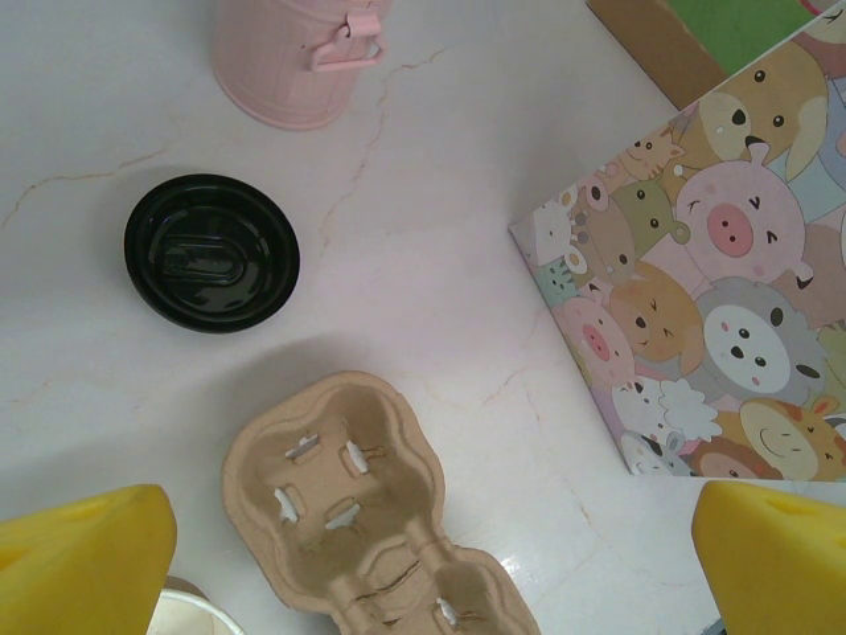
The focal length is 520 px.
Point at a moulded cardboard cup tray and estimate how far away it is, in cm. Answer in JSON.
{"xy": [357, 463], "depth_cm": 30.4}
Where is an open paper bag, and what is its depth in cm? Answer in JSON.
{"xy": [701, 303], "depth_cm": 27.8}
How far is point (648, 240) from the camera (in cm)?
29.2
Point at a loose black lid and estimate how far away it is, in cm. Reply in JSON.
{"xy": [212, 250], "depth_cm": 29.4}
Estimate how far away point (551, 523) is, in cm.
35.2
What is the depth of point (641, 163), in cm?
28.0
